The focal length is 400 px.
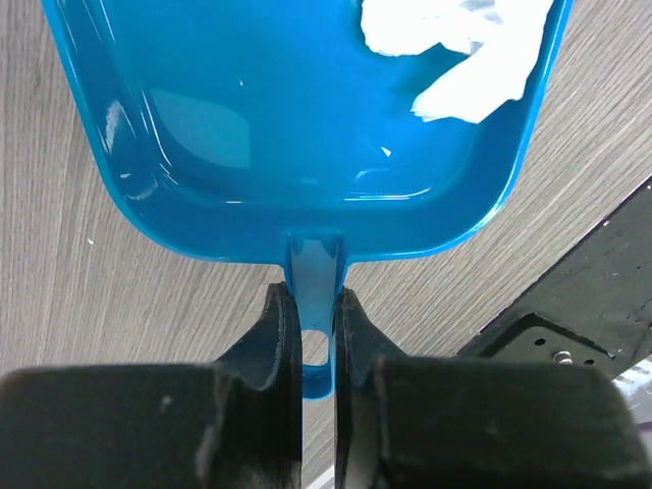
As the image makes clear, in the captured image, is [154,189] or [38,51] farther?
[38,51]

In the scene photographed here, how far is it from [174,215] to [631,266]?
220mm

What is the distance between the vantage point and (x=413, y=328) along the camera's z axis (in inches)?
9.26

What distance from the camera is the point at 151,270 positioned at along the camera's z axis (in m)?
0.210

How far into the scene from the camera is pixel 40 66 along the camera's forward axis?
150mm

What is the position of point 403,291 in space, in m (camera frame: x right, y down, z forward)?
(0.042, 0.025, 0.218)

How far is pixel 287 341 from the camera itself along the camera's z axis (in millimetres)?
90

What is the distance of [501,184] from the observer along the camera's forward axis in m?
0.114

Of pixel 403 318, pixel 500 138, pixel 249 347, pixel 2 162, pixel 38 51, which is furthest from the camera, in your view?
pixel 403 318

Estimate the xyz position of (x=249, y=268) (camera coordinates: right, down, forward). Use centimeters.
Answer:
(-4.1, 1.1, 20.9)

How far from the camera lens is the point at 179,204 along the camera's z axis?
5.07 inches

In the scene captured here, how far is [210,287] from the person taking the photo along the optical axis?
0.711 ft

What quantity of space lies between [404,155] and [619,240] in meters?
0.138

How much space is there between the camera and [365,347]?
3.33 inches

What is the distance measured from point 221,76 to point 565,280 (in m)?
0.196

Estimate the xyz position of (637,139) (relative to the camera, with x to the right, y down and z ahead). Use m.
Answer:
(0.130, -0.045, 0.166)

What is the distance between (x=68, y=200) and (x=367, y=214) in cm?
14.4

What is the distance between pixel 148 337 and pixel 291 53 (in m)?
0.194

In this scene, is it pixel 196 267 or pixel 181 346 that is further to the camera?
pixel 181 346

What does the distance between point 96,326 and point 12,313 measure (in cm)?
4.7

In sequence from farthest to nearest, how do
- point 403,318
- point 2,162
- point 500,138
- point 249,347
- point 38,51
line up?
point 403,318 > point 2,162 > point 38,51 > point 500,138 > point 249,347

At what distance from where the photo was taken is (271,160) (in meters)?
0.131
